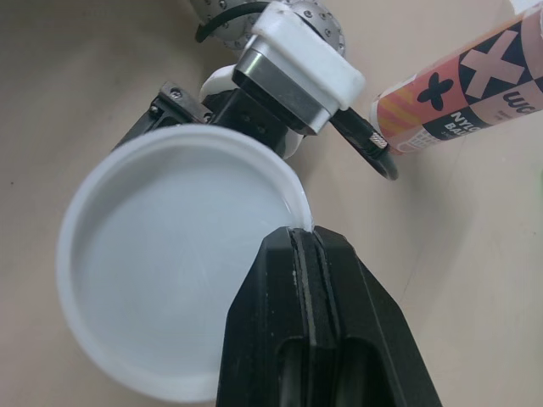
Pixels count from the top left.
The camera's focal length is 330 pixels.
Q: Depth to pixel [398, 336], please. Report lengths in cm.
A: 6.0 cm
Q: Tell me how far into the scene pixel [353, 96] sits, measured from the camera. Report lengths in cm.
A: 12.6 cm
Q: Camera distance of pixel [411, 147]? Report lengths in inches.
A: 12.1 in
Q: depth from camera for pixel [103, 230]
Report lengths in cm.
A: 9.1 cm
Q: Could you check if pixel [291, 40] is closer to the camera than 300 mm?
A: yes
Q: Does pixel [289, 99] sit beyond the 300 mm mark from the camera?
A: no
